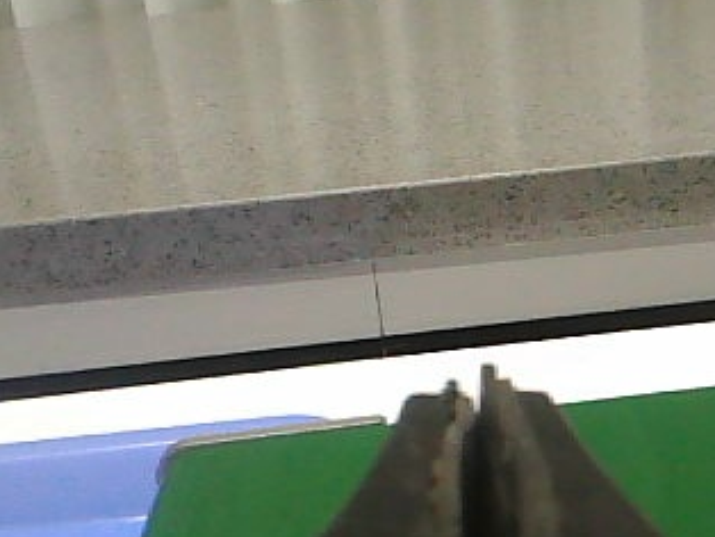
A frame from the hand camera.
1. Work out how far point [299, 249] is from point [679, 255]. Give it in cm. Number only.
19.2
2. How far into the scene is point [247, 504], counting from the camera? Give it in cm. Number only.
35.6
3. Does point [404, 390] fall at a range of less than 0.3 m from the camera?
No
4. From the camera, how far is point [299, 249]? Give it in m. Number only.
0.553
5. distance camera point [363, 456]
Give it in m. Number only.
0.370
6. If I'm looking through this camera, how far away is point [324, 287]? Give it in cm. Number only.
56.6
